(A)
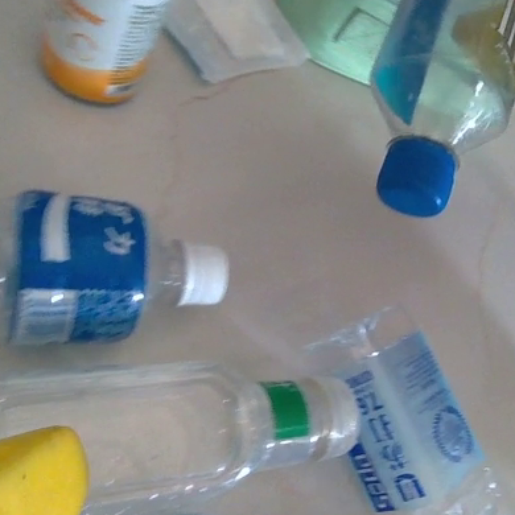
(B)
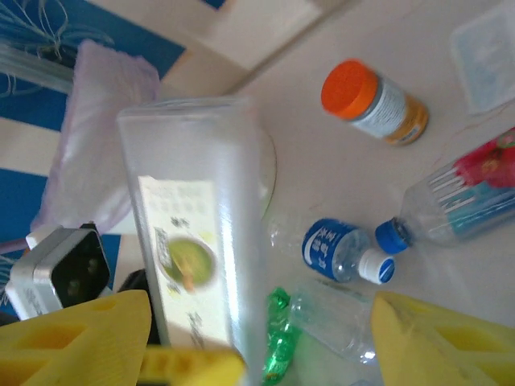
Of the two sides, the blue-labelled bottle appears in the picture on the right.
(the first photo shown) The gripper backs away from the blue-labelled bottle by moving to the left.
